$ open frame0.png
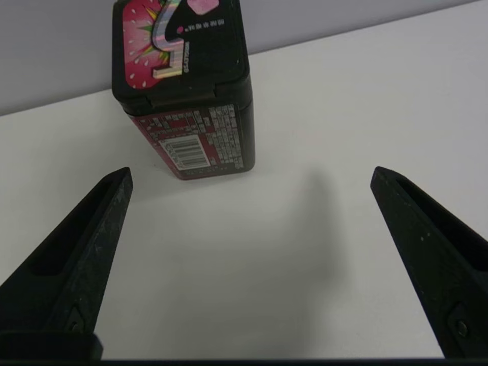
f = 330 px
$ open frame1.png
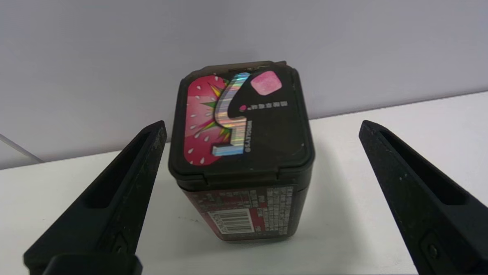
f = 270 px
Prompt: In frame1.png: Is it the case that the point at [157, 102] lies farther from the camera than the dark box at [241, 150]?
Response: yes

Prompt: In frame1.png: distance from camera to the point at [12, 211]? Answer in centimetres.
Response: About 16.6 centimetres from the camera.

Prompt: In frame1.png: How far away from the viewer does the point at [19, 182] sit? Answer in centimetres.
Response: Roughly 17.5 centimetres from the viewpoint.

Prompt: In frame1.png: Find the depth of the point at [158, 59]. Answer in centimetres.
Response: 12.7 centimetres.

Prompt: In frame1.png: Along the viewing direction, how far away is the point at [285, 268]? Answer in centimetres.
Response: About 13.7 centimetres from the camera.

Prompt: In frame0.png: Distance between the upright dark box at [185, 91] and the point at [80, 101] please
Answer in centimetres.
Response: That's roughly 13.1 centimetres.

